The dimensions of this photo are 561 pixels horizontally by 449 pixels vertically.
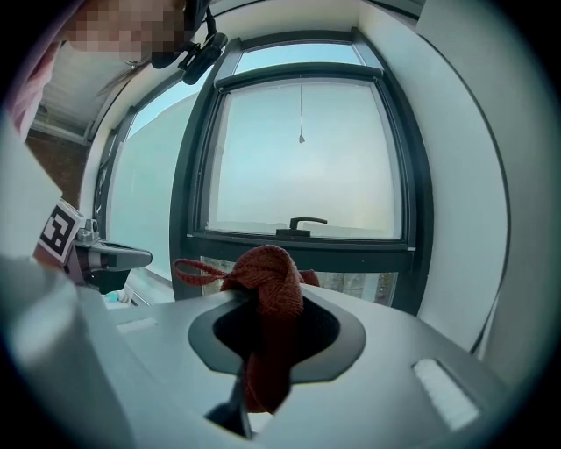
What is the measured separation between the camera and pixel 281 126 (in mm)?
502

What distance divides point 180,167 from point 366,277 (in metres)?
0.908

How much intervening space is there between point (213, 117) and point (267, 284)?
2.450 ft

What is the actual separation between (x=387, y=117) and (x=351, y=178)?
321mm

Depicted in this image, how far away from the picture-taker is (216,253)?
0.466m

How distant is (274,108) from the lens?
1.673ft

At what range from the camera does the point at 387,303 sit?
417 millimetres

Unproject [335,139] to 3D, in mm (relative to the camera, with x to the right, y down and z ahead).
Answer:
(219, -316, 460)

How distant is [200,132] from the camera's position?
482 millimetres

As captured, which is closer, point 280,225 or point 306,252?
point 306,252

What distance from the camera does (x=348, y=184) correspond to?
0.450 meters

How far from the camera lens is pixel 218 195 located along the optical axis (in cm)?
55.0

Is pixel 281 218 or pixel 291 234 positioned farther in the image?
pixel 281 218

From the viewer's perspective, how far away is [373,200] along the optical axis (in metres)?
0.431

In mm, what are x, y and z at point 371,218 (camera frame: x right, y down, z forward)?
(335, -2, 432)

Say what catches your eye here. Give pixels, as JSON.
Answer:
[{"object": "window handle", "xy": [295, 223]}, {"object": "cloth", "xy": [268, 298]}]

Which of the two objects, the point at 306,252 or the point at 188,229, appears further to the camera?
the point at 188,229

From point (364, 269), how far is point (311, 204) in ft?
0.936
